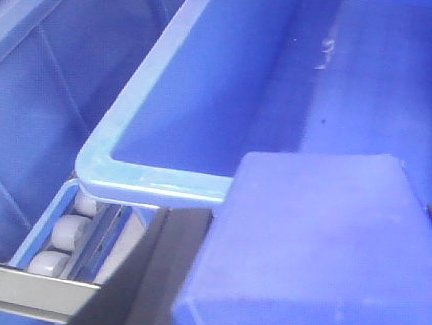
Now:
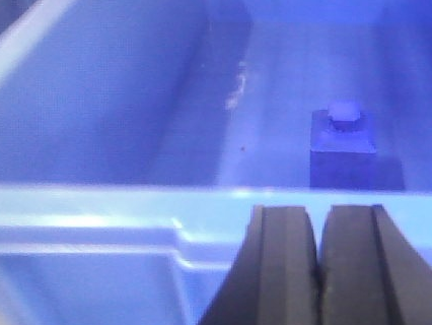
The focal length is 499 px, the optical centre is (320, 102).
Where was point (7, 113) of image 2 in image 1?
[161, 99]
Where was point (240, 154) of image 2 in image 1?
[322, 126]
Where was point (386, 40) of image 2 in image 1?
out of view
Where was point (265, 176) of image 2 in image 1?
[340, 148]
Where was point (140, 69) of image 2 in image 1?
[247, 50]
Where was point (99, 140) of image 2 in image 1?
[215, 112]
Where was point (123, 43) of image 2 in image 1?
[236, 30]
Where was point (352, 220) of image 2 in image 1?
on the gripper
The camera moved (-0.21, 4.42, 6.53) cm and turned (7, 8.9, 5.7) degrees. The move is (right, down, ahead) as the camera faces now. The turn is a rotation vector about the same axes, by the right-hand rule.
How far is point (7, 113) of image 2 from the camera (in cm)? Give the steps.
In image 1: (161, 99)
Lens distortion: small
With the camera's turn undone = (161, 99) rotated by (-7, -8.9, -5.7) degrees = (72, 183)
Shift in y = 183 - 113 = 70 px
Pixels from centre = 183 - 102 = 81 px
Depth = (focal length · move down - pixels from centre · move ahead) / shift = (499 · 4.42 - 81 · 6.53) / 70 = (2205.58 - 528.93) / 70 = 1676.65 / 70 = 24.0 cm
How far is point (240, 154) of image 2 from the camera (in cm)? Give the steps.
In image 1: (322, 126)
Lens distortion: small
With the camera's turn undone = (322, 126) rotated by (-7, -8.9, -5.7) degrees = (249, 192)
Shift in y = 192 - 154 = 38 px
Pixels from centre = 192 - 102 = 90 px
Depth = (focal length · move down - pixels from centre · move ahead) / shift = (499 · 4.42 - 90 · 6.53) / 38 = (2205.58 - 587.7) / 38 = 1617.88 / 38 = 42.6 cm
